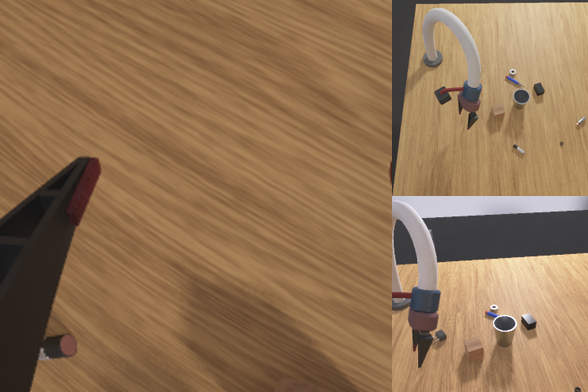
Does the battery located at (x=57, y=347) fall at a range of less than 0.55 m from the camera? Reply YES or NO.
Answer: YES
Between the battery located at (x=57, y=347) and the surface at (x=294, y=94), how far is it?
Answer: 0.208 m
Depth reading at the surface at (x=86, y=68)?
Answer: 0.265 m
What's the camera's distance to the surface at (x=294, y=94)?
Answer: 0.215 m
